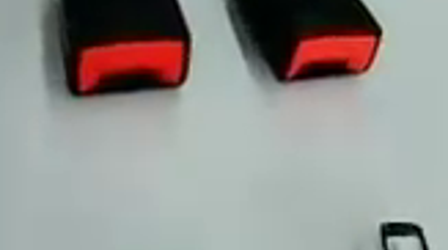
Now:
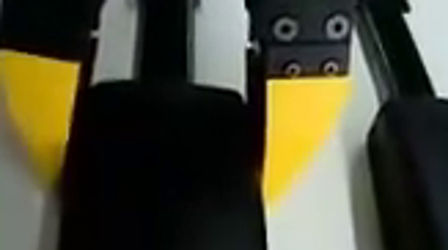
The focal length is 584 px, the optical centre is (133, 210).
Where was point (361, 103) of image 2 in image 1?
out of view
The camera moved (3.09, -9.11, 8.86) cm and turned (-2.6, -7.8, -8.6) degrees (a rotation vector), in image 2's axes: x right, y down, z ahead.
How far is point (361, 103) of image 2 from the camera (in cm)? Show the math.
Match in image 1: out of view, so can't triangulate
Estimated depth: about 18.7 cm
